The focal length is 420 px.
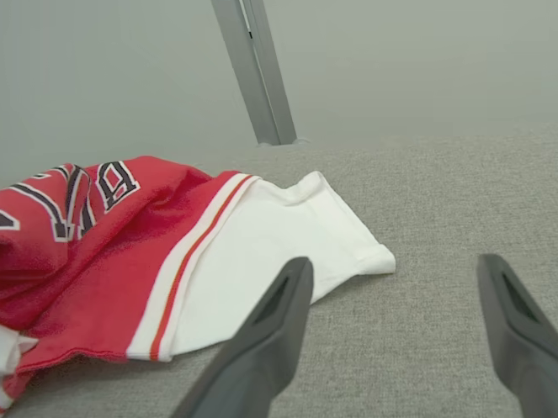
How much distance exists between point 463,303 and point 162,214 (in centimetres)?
18.9

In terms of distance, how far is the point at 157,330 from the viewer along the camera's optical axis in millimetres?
215

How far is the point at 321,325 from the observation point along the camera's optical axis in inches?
7.91

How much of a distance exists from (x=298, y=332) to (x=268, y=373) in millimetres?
14

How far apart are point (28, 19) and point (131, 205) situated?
0.645 meters

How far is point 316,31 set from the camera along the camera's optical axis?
0.638 m

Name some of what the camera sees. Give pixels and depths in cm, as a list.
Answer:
- white sleeve [278,244]: 25.7 cm

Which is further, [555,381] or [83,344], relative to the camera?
[83,344]

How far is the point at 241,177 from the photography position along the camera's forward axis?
31.1 centimetres

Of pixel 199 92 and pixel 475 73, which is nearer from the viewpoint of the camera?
pixel 475 73

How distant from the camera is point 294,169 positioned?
1.163 ft

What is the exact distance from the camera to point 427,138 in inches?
14.50

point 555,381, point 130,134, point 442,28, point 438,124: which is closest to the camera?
point 555,381

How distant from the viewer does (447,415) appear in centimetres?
14.8

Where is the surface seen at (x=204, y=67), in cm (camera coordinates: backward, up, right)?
(-71.9, 22.5, -11.4)

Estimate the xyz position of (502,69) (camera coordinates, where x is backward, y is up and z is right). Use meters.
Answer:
(-0.584, 0.217, 0.336)

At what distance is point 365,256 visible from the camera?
223mm

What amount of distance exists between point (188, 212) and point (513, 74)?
0.548 meters
